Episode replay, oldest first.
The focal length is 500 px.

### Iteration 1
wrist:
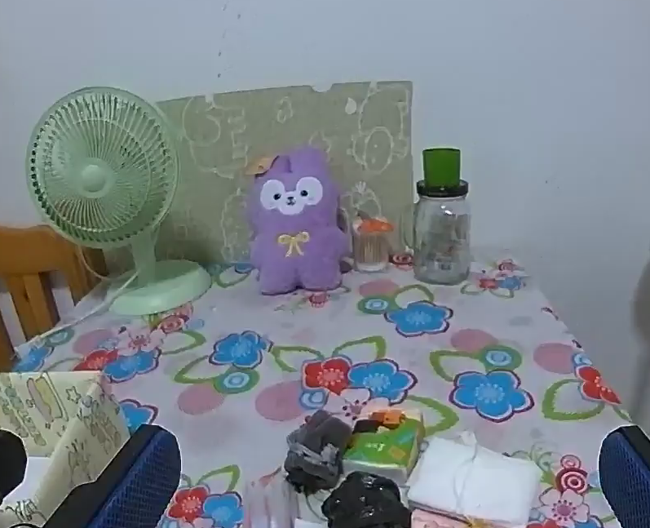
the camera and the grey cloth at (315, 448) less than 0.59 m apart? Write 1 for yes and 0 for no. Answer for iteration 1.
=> 1

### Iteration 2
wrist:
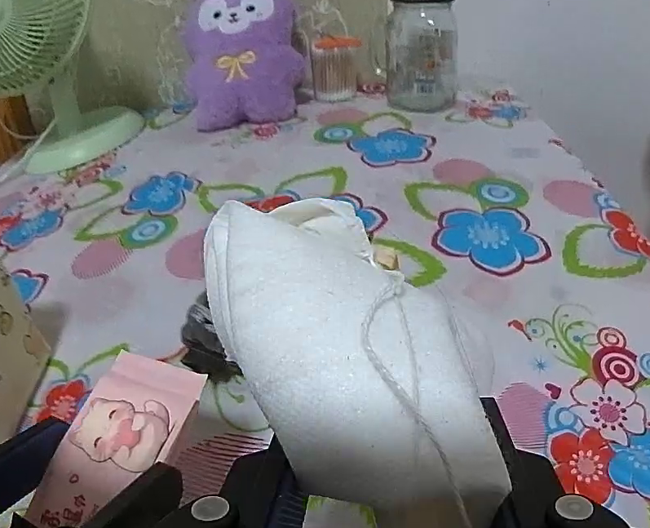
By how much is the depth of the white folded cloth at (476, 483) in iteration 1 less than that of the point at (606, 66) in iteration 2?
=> 0.308 m
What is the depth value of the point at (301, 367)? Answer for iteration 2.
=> 0.089 m

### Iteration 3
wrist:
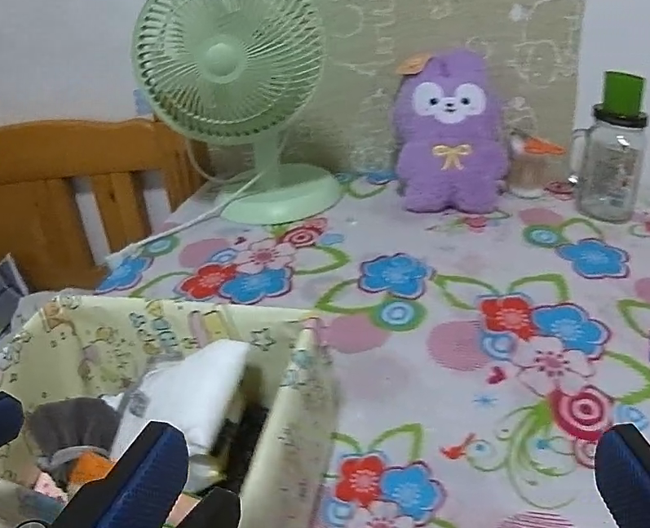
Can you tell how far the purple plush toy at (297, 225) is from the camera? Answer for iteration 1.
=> 0.701 m
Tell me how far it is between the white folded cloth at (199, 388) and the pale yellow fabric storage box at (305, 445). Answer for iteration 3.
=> 0.060 m
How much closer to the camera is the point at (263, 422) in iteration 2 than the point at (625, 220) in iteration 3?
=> 0.322 m
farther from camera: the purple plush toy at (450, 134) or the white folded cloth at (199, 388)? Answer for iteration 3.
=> The purple plush toy
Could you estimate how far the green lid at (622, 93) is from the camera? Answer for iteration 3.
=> 0.487 m
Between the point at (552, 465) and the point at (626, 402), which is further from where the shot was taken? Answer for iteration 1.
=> The point at (626, 402)
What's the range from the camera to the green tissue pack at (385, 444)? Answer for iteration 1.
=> 0.368 m
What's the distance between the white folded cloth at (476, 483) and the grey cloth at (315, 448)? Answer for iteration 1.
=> 0.120 m
